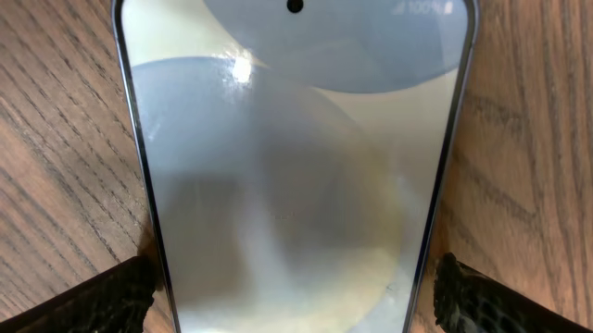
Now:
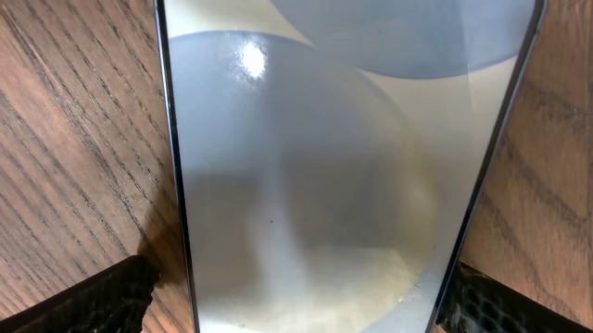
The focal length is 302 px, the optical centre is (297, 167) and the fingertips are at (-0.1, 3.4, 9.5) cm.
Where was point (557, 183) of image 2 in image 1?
[503, 182]
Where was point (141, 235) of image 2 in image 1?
[111, 255]
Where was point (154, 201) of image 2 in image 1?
[120, 221]
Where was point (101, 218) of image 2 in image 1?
[70, 242]
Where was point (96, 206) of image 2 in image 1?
[65, 230]
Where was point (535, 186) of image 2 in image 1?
[483, 186]
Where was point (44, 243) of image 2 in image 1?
[15, 270]
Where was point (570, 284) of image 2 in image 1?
[529, 277]
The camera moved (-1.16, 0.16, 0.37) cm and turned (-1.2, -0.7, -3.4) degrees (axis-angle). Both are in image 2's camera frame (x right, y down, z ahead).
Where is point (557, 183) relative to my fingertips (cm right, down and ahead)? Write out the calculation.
Match in image 1: (503, 182)
Lens distortion: small
Corrected for the turn = (503, 182) rotated by (1.2, 0.7, 3.4) degrees = (507, 188)
Shift in x = 507 − 557 = -50 px
Pixels from centre = 507 − 297 = 210 px
Depth = (focal length × move right − pixels from centre × move ahead) / shift = (302 × (-1.16) − 210 × 0.37) / (-50) = (-350.32 − 77.7) / (-50) = -428.02 / (-50) = 8.6 cm
Right of the camera = (x − centre x) × depth / focal length = (557 − 297) × 8.6 / 302 = 7.4 cm
Down from the camera = (y − centre y) × depth / focal length = (183 − 167) × 8.6 / 302 = 0.5 cm
Offset = (right, down, depth) − fingertips = (7.4, 0.5, 8.6) − (-0.1, 3.4, 9.5) = (7.5, -2.9, -0.9) cm
Between the fingers? no
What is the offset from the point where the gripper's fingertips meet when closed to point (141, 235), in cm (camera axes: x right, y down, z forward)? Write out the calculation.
Match in image 1: (111, 255)
Lens distortion: small
Corrected for the turn = (111, 255) rotated by (1.2, 0.7, 3.4) degrees = (112, 237)
Shift in x = 112 − 141 = -29 px
Pixels from centre = 112 − 297 = -185 px
Depth = (focal length × move right − pixels from centre × move ahead) / shift = (302 × (-1.16) − (-185) × 0.37) / (-29) = (-350.32 − (-68.45)) / (-29) = -281.87 / (-29) = 9.7 cm
Right of the camera = (x − centre x) × depth / focal length = (141 − 297) × 9.7 / 302 = -5.0 cm
Down from the camera = (y − centre y) × depth / focal length = (235 − 167) × 9.7 / 302 = 2.2 cm
Offset = (right, down, depth) − fingertips = (-5.0, 2.2, 9.7) − (-0.1, 3.4, 9.5) = (-4.9, -1.2, 0.2) cm
Between the fingers? maybe
